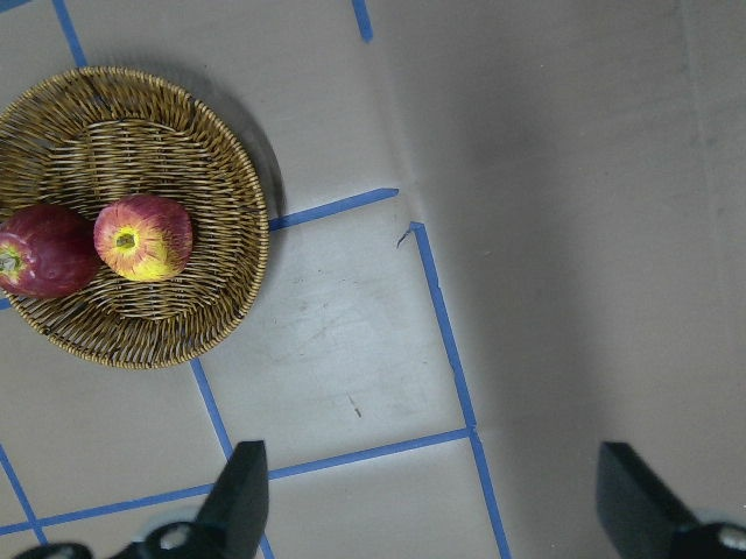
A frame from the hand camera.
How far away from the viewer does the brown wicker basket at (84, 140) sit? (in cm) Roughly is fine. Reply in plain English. Seen from the camera, the brown wicker basket at (84, 140) lies at a depth of 46 cm.
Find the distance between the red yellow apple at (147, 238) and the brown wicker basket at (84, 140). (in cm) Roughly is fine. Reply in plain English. Measured in 3D, the distance from the red yellow apple at (147, 238) to the brown wicker basket at (84, 140) is 12 cm.
